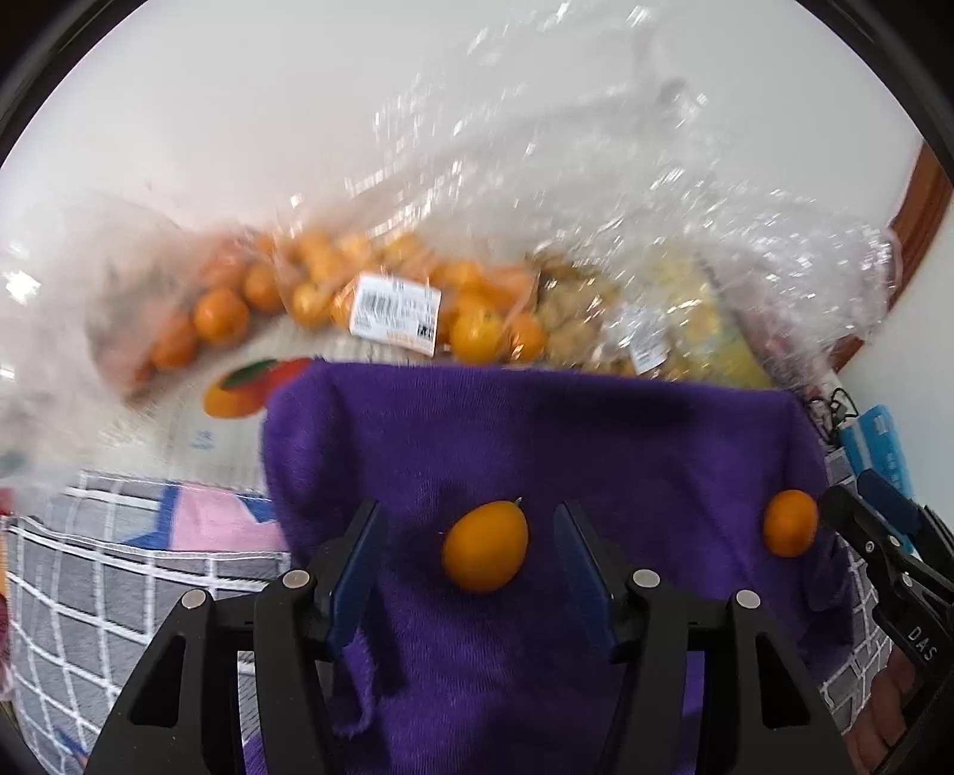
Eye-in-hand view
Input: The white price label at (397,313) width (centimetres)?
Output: 3.8 centimetres.
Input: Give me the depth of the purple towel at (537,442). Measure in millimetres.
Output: 186 millimetres.
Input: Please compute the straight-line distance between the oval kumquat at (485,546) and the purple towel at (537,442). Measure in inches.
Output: 2.7 inches.
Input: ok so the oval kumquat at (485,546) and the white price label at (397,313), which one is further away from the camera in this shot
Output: The white price label.
